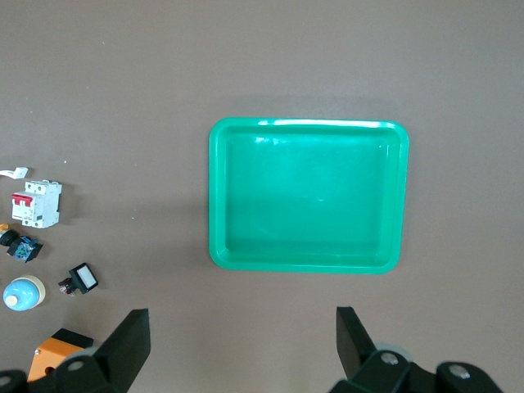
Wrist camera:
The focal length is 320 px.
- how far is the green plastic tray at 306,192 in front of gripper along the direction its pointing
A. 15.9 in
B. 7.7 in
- A
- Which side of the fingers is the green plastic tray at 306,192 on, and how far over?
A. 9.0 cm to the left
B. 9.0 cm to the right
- B
